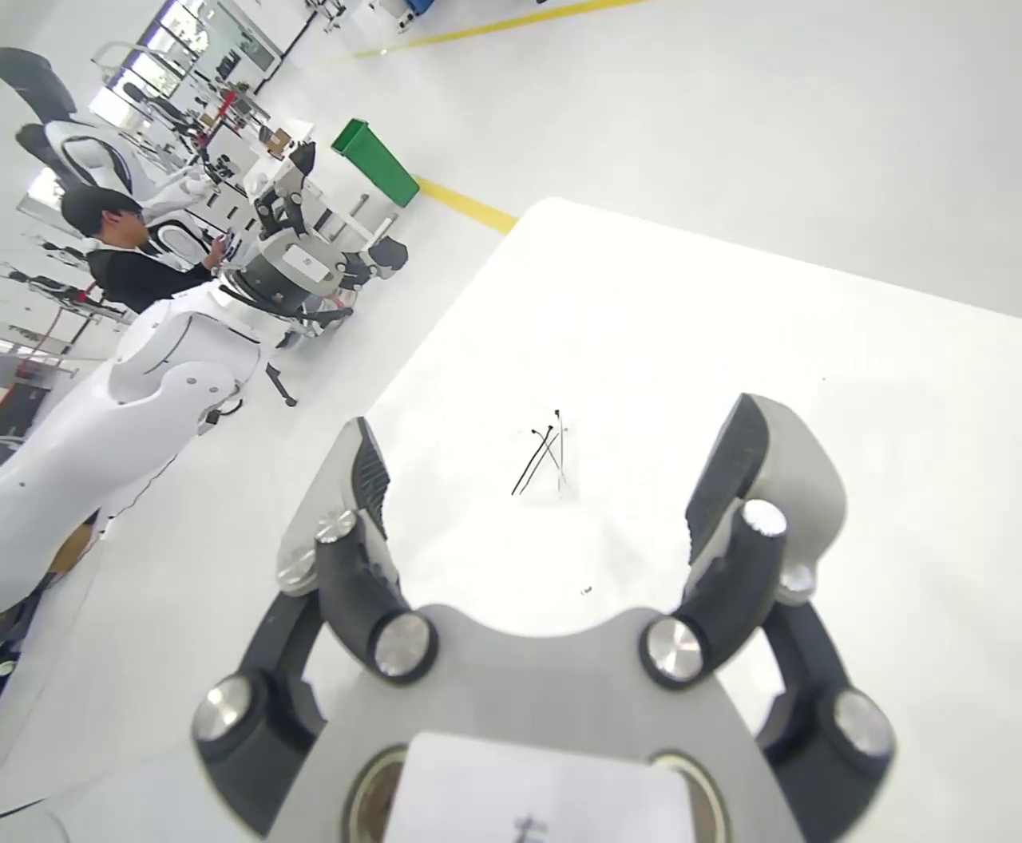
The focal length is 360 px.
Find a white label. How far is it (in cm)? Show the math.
Position in the image: (544, 790)
Opposite edges: (398, 787), (687, 787)
Apparent size = 687 − 398 = 289 px
Physical size ≈ 3.5 cm
Depth = focal length × physical size / apparent size = 360 × 3.5 / 289 = 4.4 cm
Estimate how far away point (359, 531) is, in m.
0.080
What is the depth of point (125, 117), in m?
3.988
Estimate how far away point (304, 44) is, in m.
4.953
